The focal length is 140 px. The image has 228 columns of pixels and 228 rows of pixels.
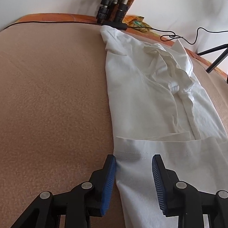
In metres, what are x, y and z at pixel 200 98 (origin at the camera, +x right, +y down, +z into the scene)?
(0.171, -0.034, 0.243)

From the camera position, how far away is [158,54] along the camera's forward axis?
0.784 ft

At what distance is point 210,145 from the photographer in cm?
15.7

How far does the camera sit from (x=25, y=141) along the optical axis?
0.123 meters

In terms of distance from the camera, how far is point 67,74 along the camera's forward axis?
7.49 inches

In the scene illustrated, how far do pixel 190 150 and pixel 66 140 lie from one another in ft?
0.460

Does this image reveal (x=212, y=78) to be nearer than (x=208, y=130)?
No

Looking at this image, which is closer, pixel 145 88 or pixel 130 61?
pixel 145 88

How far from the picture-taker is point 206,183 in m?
0.129

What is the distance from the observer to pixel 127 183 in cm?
11.5

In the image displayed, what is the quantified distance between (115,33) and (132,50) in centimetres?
6.5

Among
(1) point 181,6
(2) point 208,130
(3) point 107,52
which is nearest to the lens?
(2) point 208,130

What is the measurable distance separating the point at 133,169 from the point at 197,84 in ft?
0.845

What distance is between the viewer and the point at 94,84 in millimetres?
192

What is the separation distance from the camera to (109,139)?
0.151 metres

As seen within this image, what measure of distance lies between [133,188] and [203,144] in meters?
0.112

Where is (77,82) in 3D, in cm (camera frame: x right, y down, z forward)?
(-5.1, -4.3, 18.6)
